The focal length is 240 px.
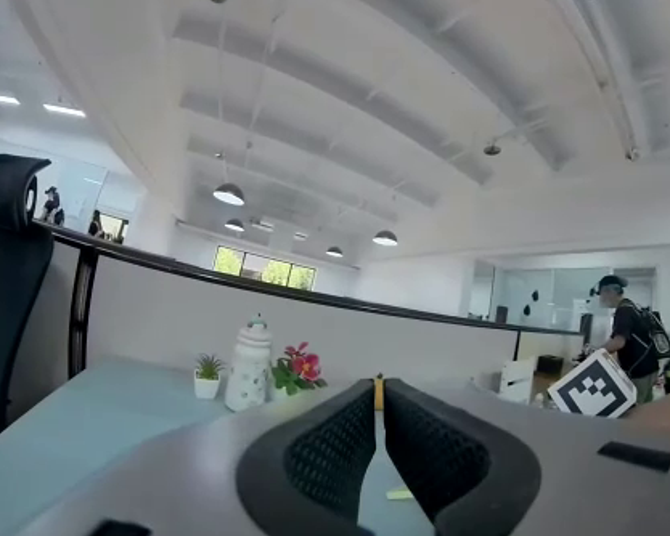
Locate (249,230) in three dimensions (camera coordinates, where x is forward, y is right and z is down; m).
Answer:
(5.804, -2.075, -0.904)

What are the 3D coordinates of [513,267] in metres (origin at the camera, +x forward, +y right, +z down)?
(4.293, 3.742, -0.002)

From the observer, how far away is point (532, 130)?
224.7 centimetres

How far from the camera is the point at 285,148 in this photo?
13.863 feet

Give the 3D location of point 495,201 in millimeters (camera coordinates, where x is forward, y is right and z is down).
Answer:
(3737, 2899, -1230)

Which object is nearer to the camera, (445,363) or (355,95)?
(445,363)

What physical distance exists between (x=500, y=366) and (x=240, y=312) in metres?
1.25

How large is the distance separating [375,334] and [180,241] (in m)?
5.74

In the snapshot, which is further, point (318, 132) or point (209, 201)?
point (209, 201)

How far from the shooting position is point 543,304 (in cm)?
373.6

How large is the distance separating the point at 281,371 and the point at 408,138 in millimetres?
3679

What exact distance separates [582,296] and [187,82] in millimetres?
7634

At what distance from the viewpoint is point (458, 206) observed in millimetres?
4537

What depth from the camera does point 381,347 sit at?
0.76m

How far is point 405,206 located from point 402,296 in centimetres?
215.4

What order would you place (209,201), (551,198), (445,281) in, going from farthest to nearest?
(209,201) → (445,281) → (551,198)

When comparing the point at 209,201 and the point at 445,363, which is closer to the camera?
the point at 445,363

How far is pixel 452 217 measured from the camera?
462.7 cm

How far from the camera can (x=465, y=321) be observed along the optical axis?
0.95m

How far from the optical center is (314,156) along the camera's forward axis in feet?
13.91

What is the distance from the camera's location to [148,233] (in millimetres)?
4315

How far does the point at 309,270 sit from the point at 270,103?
3.54 metres

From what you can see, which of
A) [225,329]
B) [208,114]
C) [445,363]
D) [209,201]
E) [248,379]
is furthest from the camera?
[209,201]
